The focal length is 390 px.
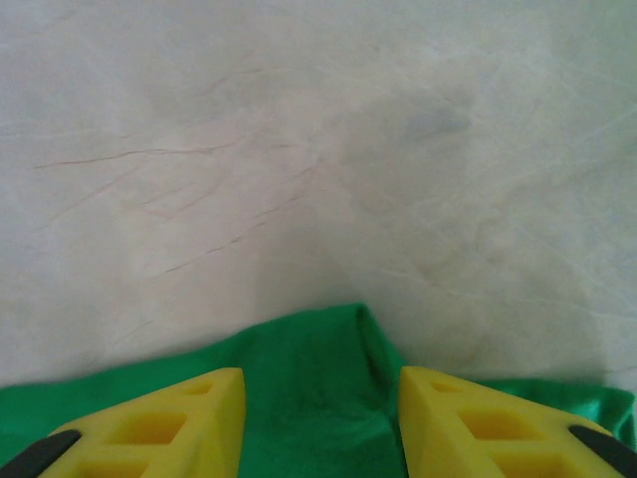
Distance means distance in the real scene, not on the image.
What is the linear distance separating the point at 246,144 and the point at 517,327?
7.9 centimetres

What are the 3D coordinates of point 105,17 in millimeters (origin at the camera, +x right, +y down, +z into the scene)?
(-52, -55, 96)

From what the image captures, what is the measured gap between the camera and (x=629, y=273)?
3.38 inches

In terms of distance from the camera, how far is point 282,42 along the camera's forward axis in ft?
0.293

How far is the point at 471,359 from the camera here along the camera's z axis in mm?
98

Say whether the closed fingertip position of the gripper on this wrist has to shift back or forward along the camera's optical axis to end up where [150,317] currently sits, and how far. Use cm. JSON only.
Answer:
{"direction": "forward", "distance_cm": 2.2}

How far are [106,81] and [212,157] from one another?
0.035 m

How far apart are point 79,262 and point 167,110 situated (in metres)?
0.054

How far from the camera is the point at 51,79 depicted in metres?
0.103

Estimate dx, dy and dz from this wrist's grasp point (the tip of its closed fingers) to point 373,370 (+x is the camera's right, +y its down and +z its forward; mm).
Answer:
(14, -1, 8)

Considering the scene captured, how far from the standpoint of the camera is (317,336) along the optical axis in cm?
10.2

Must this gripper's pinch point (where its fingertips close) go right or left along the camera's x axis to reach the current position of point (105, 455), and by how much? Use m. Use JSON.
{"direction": "left", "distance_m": 0.032}

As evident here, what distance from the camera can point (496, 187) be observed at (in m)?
0.087

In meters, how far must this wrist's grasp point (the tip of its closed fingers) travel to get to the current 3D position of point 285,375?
0.016

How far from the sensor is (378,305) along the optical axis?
0.099 meters

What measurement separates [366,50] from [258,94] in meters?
0.027

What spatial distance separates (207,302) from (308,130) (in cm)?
5.4

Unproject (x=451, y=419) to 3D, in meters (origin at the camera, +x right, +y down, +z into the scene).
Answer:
(0.023, 0.030, 0.065)

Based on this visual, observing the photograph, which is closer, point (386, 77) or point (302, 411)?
point (386, 77)

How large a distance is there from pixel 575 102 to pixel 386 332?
0.066m

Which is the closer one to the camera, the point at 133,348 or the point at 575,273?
the point at 575,273

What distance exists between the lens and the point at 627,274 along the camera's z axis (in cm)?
8.6

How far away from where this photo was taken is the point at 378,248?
0.315ft

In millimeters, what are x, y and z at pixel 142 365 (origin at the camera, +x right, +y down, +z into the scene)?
(-51, 38, 117)

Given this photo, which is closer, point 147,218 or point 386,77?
point 386,77
